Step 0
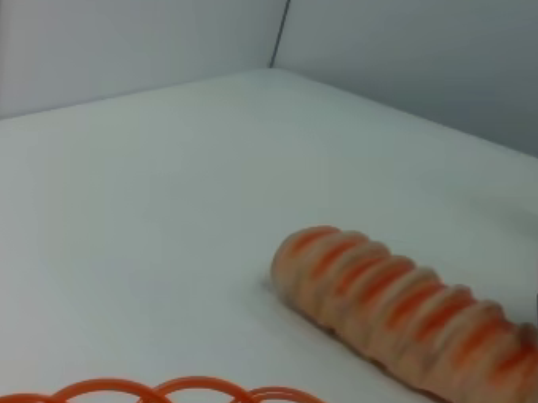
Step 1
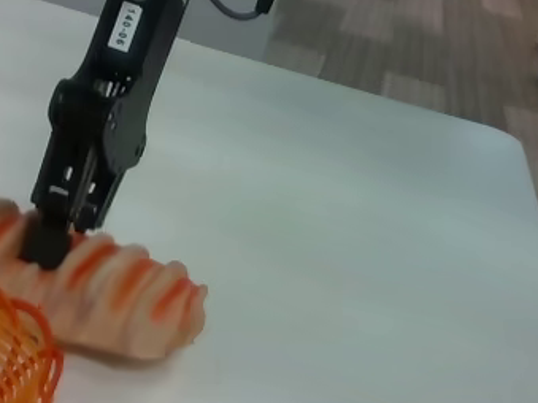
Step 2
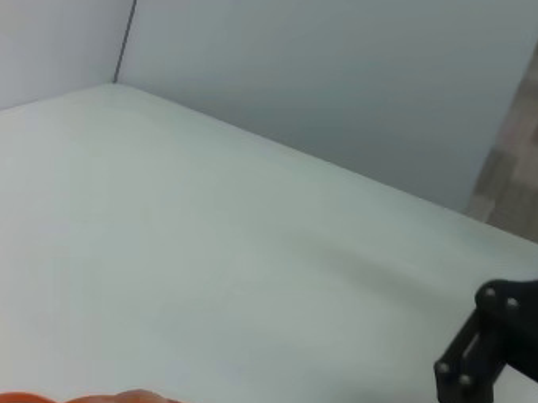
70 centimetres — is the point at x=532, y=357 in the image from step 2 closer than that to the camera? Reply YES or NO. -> YES
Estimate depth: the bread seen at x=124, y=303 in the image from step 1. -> 38.0 centimetres from the camera.
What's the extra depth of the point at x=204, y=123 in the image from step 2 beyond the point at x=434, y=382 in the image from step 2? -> About 32.0 centimetres.
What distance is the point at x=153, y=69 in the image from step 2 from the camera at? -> About 87.2 centimetres.
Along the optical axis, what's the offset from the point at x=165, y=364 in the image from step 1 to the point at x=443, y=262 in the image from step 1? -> by 15.4 centimetres
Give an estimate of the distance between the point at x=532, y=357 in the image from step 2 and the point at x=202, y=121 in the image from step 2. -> roughly 49.9 centimetres
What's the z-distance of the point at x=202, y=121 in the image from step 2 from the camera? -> The point at x=202, y=121 in the image from step 2 sits about 83.1 centimetres away.
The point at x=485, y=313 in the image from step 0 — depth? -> Depth: 43.1 centimetres.
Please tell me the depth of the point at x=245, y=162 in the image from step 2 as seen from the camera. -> Somewhere near 76.3 centimetres.
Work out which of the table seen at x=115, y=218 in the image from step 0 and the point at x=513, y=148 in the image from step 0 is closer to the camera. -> the table seen at x=115, y=218 in the image from step 0
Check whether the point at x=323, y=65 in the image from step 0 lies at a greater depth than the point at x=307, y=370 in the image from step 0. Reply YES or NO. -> YES
